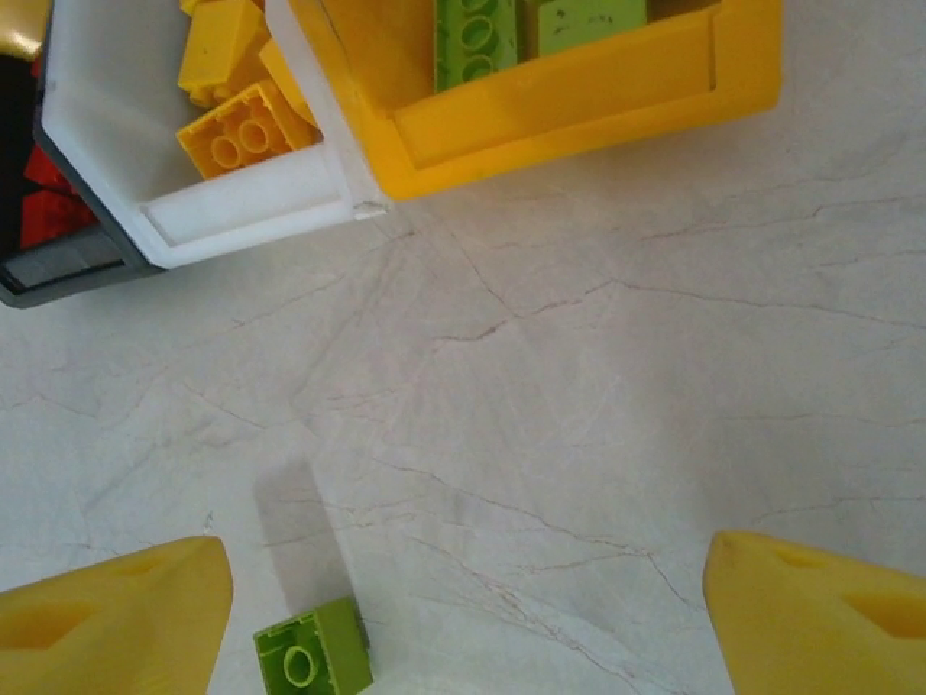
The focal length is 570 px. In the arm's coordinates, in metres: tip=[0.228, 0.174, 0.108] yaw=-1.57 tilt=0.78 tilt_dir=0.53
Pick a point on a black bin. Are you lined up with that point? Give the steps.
Black bin: pixel (58, 267)
Spot straight below the gripper: (602, 513)
Error right in the picture ≈ -0.250 m
Error up in the picture ≈ 0.111 m
Picture right, in the arm's axes = (cos(yaw), sin(yaw)) = (cos(-1.57), sin(-1.57)) = (0.001, -1.000)
Picture up, in the arm's axes = (-sin(yaw), cos(yaw)) = (1.000, 0.001)
Move = error right × picture right + error up × picture up = -0.250 × (0.001, -1.000) + 0.111 × (1.000, 0.001) = (0.111, 0.250) m
New position = tip + move = (0.228, 0.174) + (0.111, 0.250) = (0.339, 0.424) m
Distance to move = √(0.111² + 0.250²) = 0.274 m
Lined up (within 0.02 m)? 0.274 ≥ 0.02, so no
